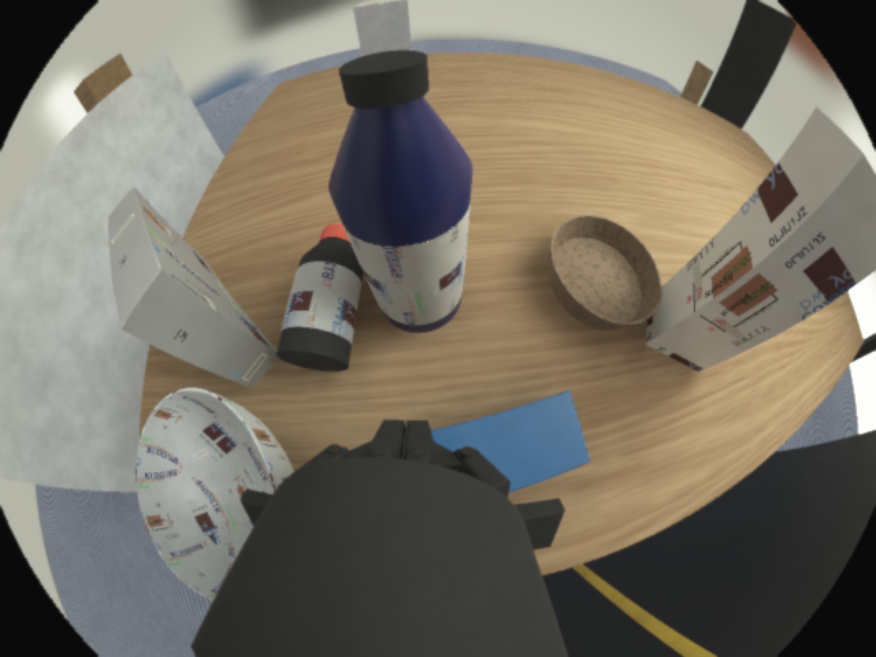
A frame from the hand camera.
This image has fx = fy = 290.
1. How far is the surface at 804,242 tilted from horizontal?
Approx. 90°.
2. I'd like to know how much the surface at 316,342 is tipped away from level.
Approx. 29°.
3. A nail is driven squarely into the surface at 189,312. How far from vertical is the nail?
Approx. 90°.
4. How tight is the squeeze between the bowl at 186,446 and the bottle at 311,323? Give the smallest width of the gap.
Approx. 4.1 cm.
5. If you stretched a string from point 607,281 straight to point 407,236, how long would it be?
Approx. 18.9 cm.
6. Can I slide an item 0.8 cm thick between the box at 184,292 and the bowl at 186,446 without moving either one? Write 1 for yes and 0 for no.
1
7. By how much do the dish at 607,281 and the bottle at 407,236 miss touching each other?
Approx. 6.7 cm.
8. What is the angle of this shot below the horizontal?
Approx. 68°.
